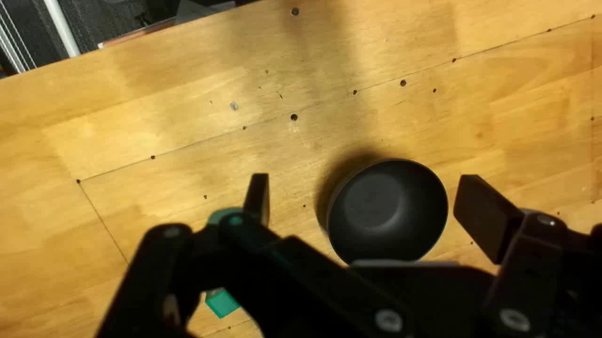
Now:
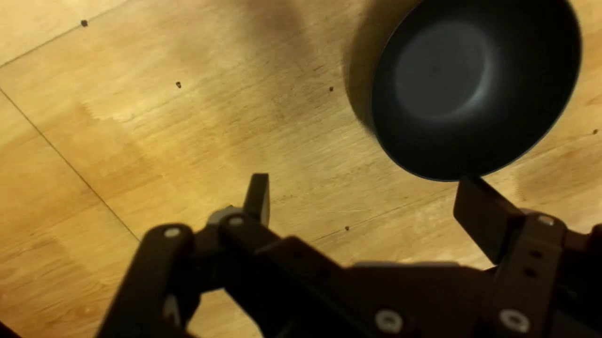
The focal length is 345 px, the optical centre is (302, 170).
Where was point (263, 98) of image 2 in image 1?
hidden
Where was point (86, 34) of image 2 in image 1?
[152, 163]
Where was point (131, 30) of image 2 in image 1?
[181, 163]
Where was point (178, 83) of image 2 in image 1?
[205, 196]
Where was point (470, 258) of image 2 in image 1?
hidden
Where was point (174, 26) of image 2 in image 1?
[210, 162]
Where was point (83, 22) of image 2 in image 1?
[152, 157]
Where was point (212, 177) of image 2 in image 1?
hidden
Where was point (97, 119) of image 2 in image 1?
[145, 214]
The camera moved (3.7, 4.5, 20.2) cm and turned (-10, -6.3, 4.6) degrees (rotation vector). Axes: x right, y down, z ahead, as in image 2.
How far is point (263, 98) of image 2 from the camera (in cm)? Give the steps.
In image 1: hidden, so can't triangulate
Estimated depth ≈ 37.5 cm
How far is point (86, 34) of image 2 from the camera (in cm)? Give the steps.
In image 1: (152, 163)
Lens distortion: small
Corrected for the turn = (152, 163) rotated by (10, 6.3, -4.6) degrees = (191, 114)
Disparity in x = 191 − 86 = 105 px
Pixels from centre = 191 − 302 = -111 px
Depth = (focal length × move right − pixels from centre × move ahead) ÷ disparity = (345 × 3.7 − (-111) × 20.2) ÷ 105 = (1276.5 − (-2242.2)) ÷ 105 = 3518.7 ÷ 105 = 33.5 cm
